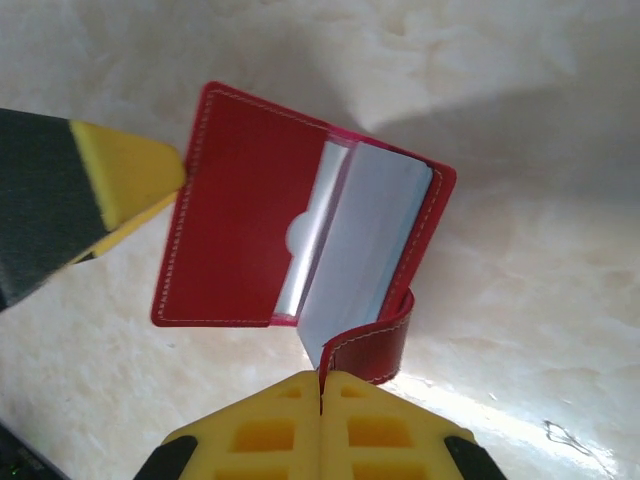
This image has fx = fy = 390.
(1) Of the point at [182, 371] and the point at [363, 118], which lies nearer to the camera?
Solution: The point at [363, 118] sits closer.
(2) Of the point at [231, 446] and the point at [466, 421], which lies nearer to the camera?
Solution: The point at [231, 446] sits closer.
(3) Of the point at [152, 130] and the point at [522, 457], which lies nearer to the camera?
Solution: The point at [522, 457] sits closer.
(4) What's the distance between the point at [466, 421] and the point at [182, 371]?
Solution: Roughly 7.3 in.
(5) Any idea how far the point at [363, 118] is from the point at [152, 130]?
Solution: I get 6.0 in.
